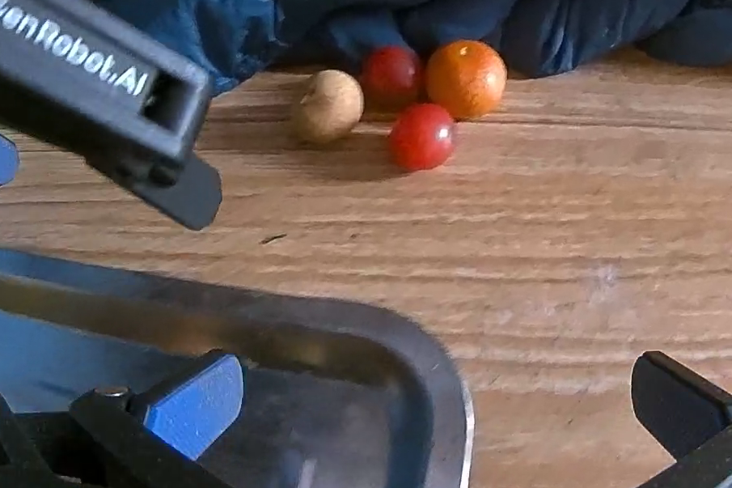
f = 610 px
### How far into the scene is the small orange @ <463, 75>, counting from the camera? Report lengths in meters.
0.226 m

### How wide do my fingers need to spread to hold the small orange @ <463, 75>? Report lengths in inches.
1.2 in

